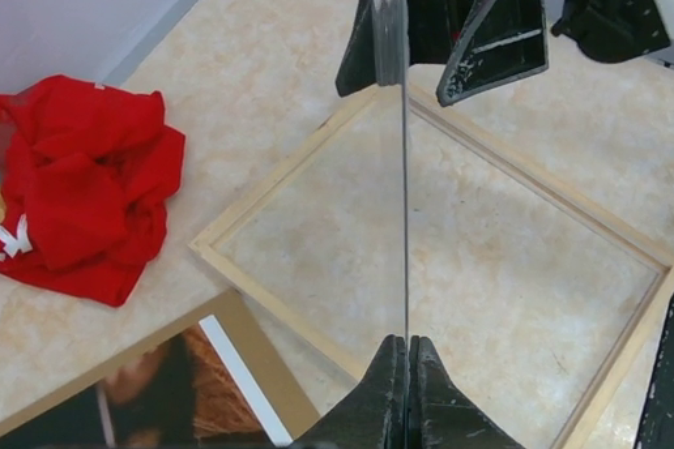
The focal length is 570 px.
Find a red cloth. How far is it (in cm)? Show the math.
Position in the image: (81, 149)
Endpoints: (56, 290), (90, 82)
Apparent span = √((90 - 56)² + (290 - 82)²) = 211 px
Actual span ≈ 22.1 cm
Depth = focal length × actual span / apparent span = 570 × 22.1 / 211 = 59.7 cm
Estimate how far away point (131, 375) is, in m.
0.542
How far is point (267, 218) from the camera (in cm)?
63.1
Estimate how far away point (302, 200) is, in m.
0.646
